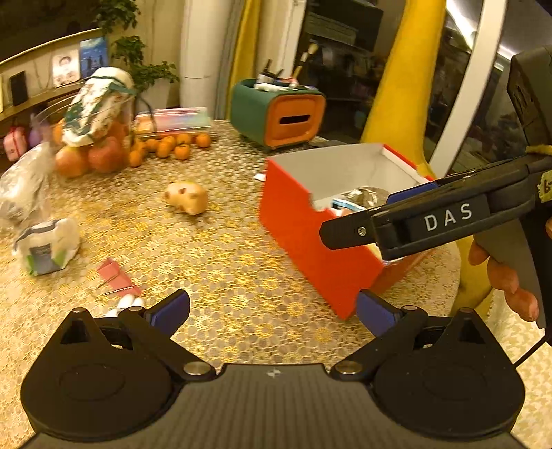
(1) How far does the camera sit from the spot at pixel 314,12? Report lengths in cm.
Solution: In camera coordinates, the spot at pixel 314,12 has a depth of 132.5 cm.
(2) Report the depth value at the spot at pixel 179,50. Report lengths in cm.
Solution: The spot at pixel 179,50 is at a depth of 140.6 cm.
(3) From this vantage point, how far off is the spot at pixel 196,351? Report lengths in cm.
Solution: The spot at pixel 196,351 sits 24.8 cm from the camera.
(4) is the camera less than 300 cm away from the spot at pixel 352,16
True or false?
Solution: true
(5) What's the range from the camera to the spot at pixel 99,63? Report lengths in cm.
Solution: From the viewpoint of this photo, the spot at pixel 99,63 is 118.2 cm away.
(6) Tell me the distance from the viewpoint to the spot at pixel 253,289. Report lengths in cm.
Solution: Measured from the camera, the spot at pixel 253,289 is 31.9 cm away.
